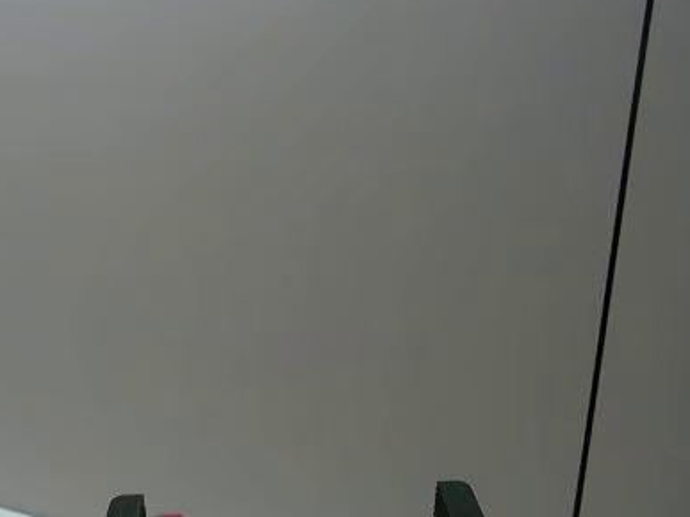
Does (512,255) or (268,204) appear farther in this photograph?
(268,204)

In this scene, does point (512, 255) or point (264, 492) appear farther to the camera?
point (264, 492)

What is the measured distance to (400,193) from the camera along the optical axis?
49.8 centimetres

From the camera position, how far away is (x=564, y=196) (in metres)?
0.47

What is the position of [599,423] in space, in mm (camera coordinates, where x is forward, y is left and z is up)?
(478, -168, -110)

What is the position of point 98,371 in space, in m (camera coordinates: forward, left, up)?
(0.573, 0.208, -0.096)

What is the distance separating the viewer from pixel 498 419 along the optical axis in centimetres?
49.4

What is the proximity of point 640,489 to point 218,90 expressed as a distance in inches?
15.93

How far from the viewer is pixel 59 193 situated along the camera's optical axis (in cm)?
56.7

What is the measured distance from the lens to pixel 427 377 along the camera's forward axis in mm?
504

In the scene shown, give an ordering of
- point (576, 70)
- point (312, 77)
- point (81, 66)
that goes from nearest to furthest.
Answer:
point (576, 70)
point (312, 77)
point (81, 66)

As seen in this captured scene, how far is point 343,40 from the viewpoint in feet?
1.64

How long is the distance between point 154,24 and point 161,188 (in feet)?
0.41

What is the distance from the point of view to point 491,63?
476 millimetres

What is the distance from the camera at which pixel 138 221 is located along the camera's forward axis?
551 mm

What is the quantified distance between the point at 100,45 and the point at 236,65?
0.12 metres

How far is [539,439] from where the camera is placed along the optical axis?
488mm

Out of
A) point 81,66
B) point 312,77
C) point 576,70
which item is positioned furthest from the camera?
point 81,66

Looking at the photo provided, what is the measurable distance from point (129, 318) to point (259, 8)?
0.854ft

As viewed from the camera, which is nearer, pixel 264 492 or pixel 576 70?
pixel 576 70

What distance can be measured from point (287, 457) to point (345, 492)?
2.02 inches

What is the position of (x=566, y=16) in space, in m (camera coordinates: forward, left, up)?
(0.463, -0.137, 0.150)

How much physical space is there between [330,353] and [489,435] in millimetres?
126
